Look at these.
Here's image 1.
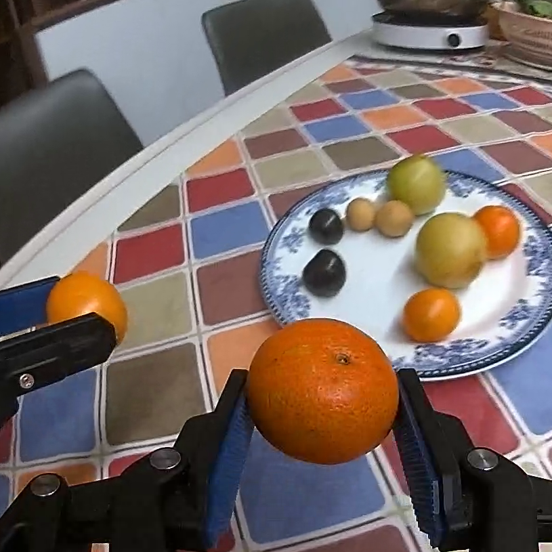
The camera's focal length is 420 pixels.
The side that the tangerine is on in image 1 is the right.
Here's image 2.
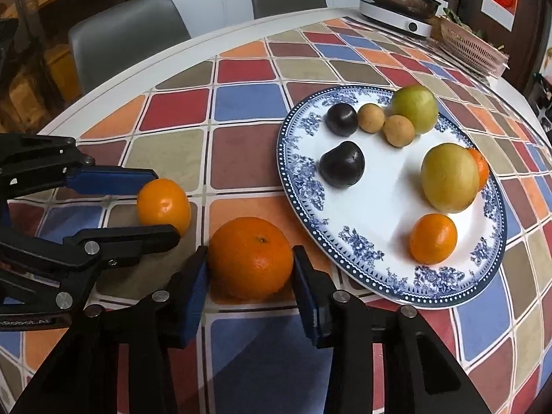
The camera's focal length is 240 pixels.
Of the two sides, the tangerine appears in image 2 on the left.
